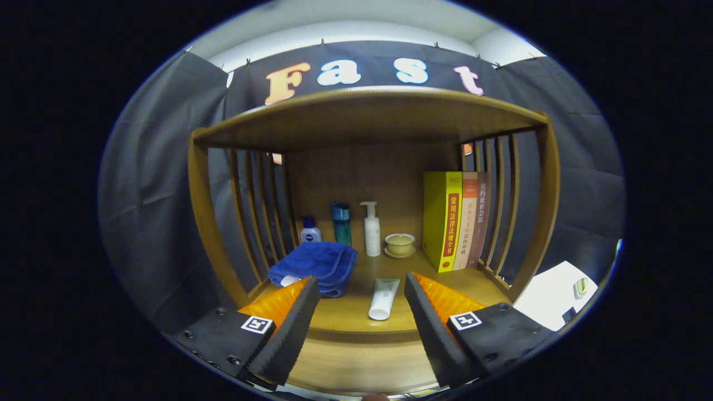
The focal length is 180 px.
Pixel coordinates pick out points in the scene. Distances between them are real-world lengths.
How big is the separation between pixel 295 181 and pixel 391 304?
44.4cm

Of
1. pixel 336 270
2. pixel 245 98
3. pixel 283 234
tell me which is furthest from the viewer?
pixel 245 98

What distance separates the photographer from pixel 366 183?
0.503 m

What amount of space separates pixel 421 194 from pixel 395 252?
0.200 m

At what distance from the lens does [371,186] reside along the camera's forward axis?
504mm

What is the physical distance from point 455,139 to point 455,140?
0.012m

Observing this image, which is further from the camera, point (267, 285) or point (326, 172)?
point (326, 172)

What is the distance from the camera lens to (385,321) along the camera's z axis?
24.6 centimetres

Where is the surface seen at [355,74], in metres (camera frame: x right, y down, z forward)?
(-0.046, -0.975, 0.864)

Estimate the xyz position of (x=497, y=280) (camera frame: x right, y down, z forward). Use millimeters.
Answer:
(313, 193, 303)

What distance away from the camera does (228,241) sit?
740mm

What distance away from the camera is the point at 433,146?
0.476m

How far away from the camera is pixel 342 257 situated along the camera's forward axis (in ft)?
1.176

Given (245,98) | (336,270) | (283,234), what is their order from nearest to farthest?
(336,270) → (283,234) → (245,98)

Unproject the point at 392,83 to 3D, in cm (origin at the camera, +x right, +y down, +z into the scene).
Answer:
(19.7, -92.9, 91.4)

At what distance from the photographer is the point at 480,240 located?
1.238 feet

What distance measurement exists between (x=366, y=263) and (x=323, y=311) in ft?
0.683

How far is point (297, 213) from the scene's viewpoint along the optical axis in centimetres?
52.3

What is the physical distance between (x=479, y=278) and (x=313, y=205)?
0.505 metres

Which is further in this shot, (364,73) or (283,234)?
(364,73)

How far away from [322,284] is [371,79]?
4.132 feet

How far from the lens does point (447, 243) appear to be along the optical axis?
384mm

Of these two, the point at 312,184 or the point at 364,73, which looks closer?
the point at 312,184
